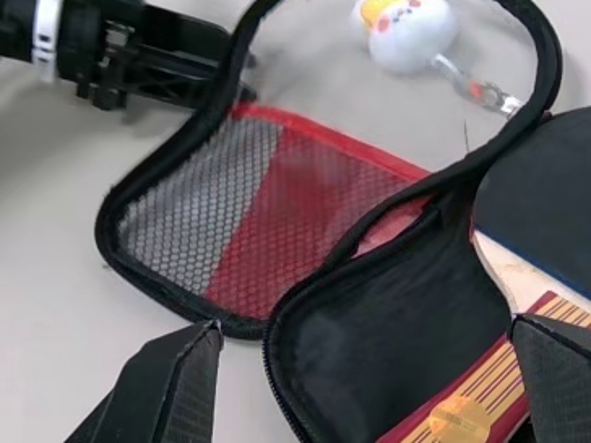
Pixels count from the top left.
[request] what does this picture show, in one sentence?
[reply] it shows a gripper's view of an open black case with a red and grey mesh pocket and what looks like a table tennis paddle, with a small white plush charm nearby.
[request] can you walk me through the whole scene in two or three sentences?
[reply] an unzipped black case lies open on a pale surface, with a mesh pocket on one side and what looks like a table tennis paddle with a striped handle on the other. a small white plush with a strap lies near the top, and a blurry black device with a white band is at the upper left. two dark gripper fingers poke in from the bottom left and the right edge.
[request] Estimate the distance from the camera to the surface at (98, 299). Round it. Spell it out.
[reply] Twelve inches
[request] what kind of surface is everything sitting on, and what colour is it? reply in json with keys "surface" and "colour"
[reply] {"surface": "smooth, plain flat surface", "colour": "light grey"}
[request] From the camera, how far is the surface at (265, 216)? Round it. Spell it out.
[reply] Twelve inches
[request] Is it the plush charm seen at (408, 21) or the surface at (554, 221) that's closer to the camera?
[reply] The surface at (554, 221)
